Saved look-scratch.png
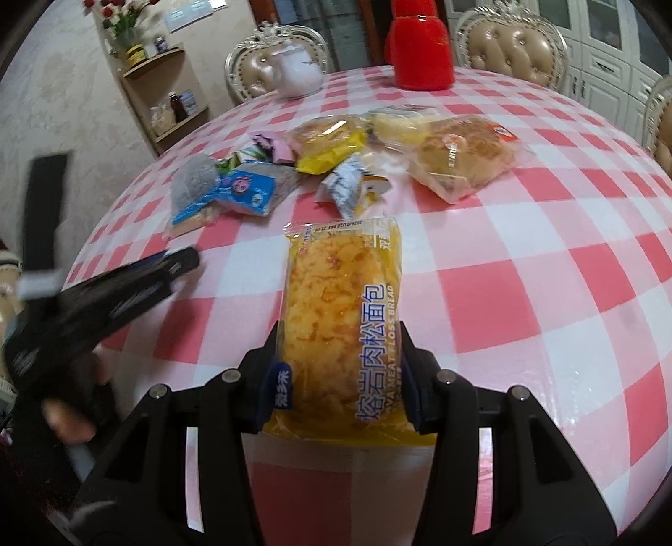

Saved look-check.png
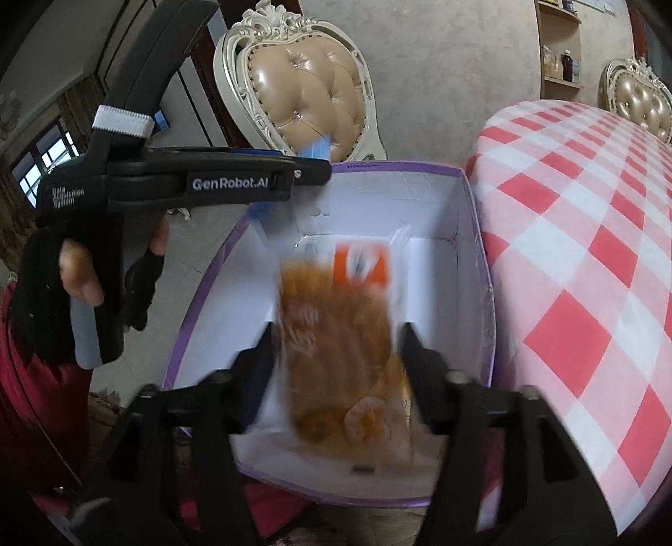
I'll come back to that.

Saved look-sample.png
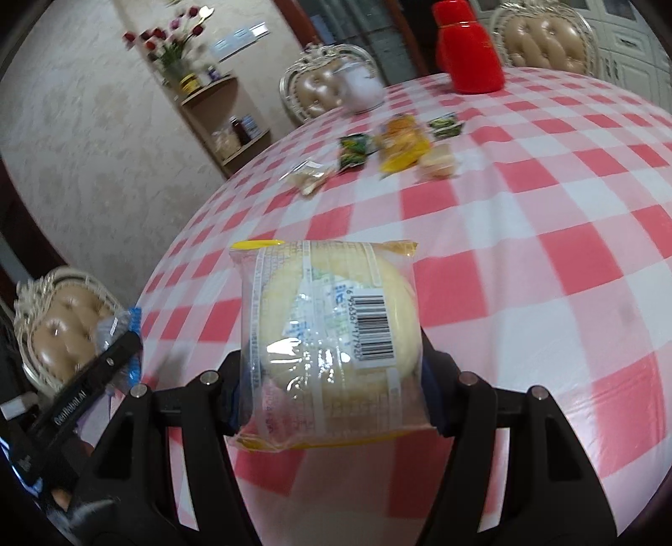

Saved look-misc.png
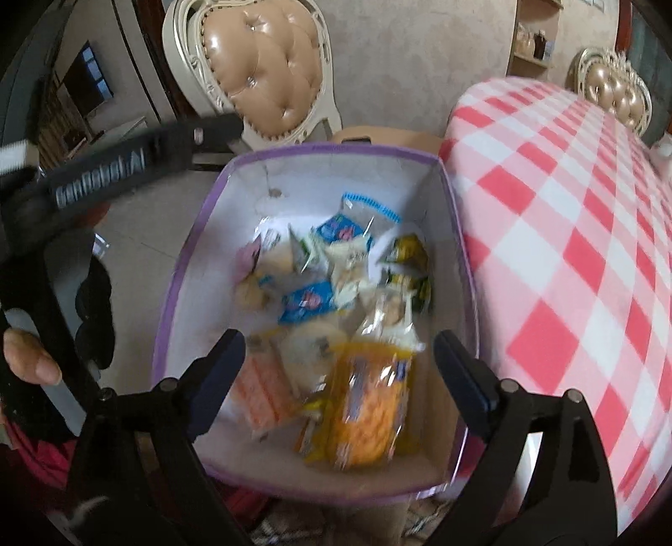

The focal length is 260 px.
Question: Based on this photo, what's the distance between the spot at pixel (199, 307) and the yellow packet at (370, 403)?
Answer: 180 mm

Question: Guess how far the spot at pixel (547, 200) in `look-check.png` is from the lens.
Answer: 176 mm

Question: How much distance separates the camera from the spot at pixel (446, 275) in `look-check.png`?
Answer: 285 mm

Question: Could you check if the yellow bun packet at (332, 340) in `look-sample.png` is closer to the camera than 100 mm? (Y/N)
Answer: Y

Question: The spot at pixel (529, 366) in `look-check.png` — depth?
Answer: 102 mm

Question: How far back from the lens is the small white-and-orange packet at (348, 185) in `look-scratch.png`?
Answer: 182 mm

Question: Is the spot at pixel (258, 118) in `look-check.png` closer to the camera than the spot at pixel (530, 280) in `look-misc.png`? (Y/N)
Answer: N

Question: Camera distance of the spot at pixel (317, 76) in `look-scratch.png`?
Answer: 489 mm

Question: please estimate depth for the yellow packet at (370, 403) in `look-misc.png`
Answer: 160 mm

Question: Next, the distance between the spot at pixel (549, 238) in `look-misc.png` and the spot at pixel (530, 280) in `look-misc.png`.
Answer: 54 mm

